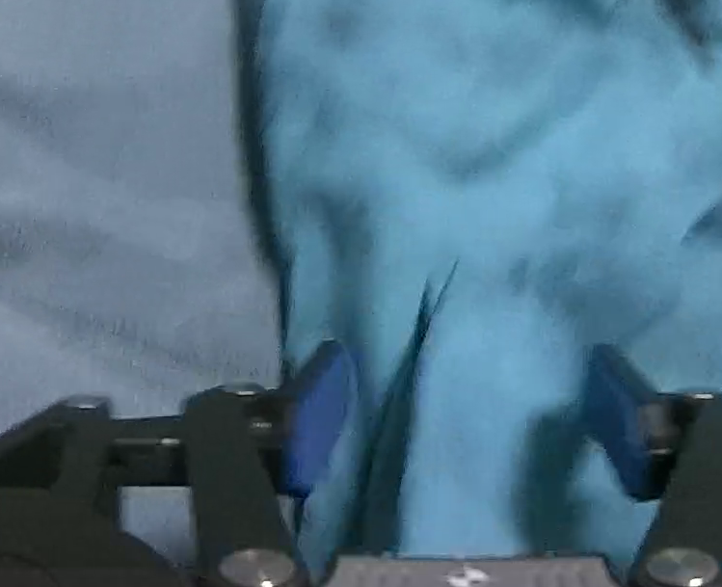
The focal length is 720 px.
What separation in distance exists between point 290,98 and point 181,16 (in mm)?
81

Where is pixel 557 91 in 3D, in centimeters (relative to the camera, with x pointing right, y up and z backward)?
(10.2, 10.5, -35.2)

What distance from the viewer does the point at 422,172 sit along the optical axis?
0.288 meters

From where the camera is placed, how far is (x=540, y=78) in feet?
1.156

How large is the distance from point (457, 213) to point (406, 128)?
4.8 centimetres

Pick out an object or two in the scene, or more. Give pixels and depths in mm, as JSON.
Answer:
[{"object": "large teal hooded garment", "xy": [545, 122], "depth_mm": 335}]

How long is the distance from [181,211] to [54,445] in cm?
17.9

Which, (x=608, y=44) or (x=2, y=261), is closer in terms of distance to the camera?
(x=2, y=261)

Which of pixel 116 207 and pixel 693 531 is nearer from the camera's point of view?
pixel 693 531

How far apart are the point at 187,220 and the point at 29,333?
0.081m

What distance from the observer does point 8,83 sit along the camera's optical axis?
26.3 cm

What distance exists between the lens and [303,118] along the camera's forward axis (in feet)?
0.941

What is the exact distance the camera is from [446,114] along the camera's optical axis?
12.36 inches

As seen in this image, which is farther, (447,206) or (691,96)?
(691,96)

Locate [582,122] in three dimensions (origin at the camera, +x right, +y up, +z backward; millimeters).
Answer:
(113, 87, -348)

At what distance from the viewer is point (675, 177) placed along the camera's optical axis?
344mm

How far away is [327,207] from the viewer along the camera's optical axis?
26.7 cm

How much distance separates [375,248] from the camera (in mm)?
256
